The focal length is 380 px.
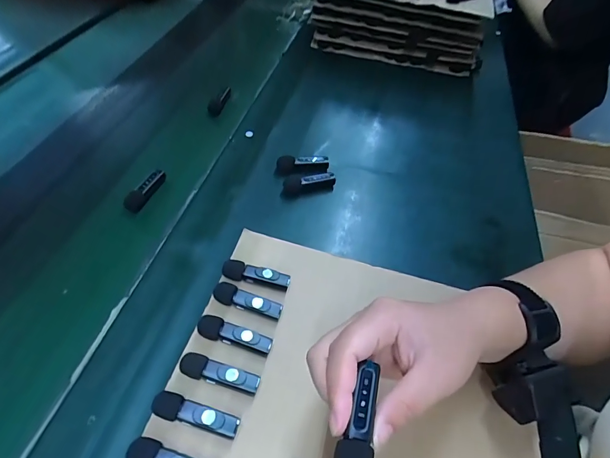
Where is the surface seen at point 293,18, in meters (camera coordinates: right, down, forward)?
(-0.025, -0.441, 0.788)

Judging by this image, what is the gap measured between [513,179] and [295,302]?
1.224 ft

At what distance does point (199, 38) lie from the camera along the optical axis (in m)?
1.040

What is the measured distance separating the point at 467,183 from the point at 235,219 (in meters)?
0.322

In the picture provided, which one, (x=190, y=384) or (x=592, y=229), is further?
(x=592, y=229)

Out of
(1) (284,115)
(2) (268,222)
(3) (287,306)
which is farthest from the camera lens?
(1) (284,115)

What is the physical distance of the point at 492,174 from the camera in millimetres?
529

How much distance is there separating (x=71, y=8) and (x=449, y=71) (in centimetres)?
84.8

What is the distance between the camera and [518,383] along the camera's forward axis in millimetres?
278

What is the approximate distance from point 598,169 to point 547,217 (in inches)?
4.73

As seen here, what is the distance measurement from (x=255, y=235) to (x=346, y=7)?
44.5 centimetres

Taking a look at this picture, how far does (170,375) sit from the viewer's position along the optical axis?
0.310 meters

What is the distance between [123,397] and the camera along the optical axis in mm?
296

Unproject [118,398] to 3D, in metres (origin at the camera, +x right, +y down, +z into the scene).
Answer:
(-0.146, 0.132, 0.295)

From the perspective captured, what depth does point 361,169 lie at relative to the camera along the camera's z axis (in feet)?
1.725

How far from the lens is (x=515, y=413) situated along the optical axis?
0.915ft

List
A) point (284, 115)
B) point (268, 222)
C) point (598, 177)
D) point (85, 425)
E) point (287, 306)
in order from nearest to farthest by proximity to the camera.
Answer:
point (85, 425), point (287, 306), point (268, 222), point (284, 115), point (598, 177)

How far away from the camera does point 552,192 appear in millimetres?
738

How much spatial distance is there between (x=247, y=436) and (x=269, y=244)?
178 mm

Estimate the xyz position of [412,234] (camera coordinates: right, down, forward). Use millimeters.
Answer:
(126, 6, 440)

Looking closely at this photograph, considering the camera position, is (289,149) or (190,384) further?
(289,149)

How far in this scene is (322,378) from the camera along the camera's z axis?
23.4cm

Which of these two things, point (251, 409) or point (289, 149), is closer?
point (251, 409)
